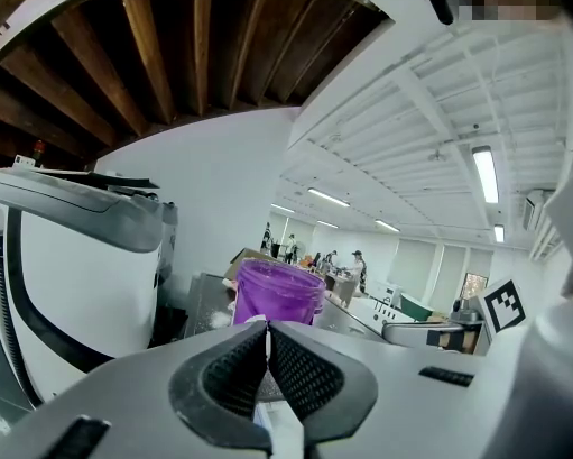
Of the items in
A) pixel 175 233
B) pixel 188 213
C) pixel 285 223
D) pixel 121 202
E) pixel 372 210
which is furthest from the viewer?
pixel 285 223

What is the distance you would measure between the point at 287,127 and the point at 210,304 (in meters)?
1.84

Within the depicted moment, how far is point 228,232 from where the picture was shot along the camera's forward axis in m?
1.50

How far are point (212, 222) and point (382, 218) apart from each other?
5.09m

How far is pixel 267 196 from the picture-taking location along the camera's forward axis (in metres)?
1.66

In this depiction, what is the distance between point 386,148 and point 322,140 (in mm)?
911

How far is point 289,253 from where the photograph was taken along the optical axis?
20.826 ft

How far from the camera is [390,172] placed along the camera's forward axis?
2.65 metres

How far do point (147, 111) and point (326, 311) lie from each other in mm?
1815

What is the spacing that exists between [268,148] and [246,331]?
5.757ft

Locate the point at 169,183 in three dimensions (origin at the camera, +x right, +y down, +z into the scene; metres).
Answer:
(-0.985, -0.410, 1.226)

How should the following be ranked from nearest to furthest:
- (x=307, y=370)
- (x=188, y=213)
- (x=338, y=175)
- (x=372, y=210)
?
(x=307, y=370) < (x=188, y=213) < (x=338, y=175) < (x=372, y=210)

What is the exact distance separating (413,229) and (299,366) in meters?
6.18

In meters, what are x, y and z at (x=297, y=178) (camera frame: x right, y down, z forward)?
(0.286, -1.235, 4.093)

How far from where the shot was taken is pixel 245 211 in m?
1.56

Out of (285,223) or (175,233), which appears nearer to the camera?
(175,233)

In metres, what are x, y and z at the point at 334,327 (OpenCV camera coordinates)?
(0.162, 0.311, 0.495)

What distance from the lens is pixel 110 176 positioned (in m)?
0.30

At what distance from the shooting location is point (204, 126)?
130.0 cm

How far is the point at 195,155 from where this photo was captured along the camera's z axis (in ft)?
4.26

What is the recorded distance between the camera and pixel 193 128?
1260 millimetres

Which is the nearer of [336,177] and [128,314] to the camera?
[128,314]

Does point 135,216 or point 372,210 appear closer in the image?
point 135,216
